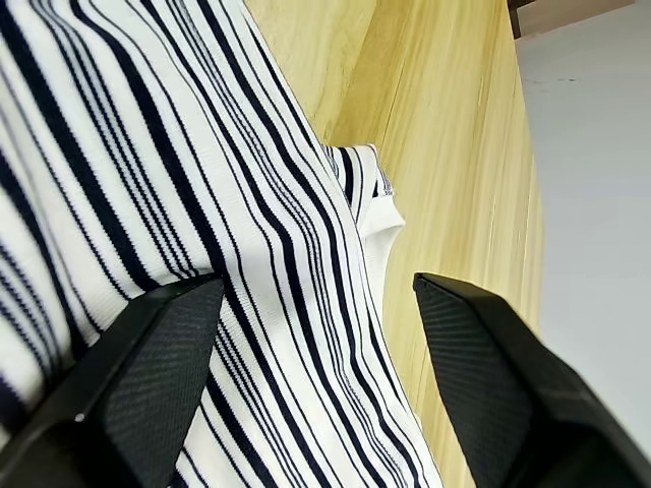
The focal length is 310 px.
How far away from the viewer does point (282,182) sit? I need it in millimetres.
112 mm
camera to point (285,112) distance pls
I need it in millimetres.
117 mm
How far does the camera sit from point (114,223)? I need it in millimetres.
75 mm
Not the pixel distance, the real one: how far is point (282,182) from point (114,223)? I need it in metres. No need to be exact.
0.06 m
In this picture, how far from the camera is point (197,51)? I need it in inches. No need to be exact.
4 in
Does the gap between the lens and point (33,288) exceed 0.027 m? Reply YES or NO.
YES
